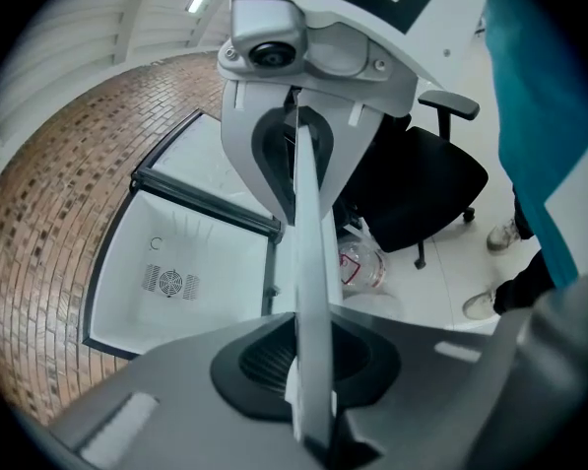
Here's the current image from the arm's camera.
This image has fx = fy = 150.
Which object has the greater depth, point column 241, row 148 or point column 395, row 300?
point column 395, row 300
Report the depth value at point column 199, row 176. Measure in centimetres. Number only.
35.9
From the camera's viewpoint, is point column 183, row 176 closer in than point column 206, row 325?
yes
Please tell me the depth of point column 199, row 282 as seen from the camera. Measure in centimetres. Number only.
47.7
